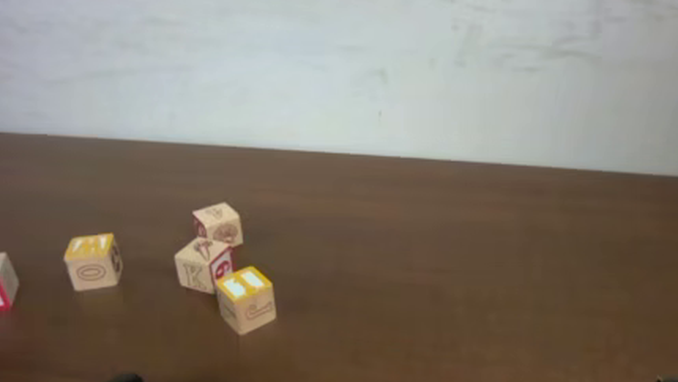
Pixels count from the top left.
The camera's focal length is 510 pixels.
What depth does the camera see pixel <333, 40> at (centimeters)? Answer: 59.7
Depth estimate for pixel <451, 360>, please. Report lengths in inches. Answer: 13.1
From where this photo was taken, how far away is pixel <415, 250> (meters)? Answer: 0.456
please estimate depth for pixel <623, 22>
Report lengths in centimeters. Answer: 51.8
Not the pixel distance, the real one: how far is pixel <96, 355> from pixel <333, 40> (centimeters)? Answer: 40.4
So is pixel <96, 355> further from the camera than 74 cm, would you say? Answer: No
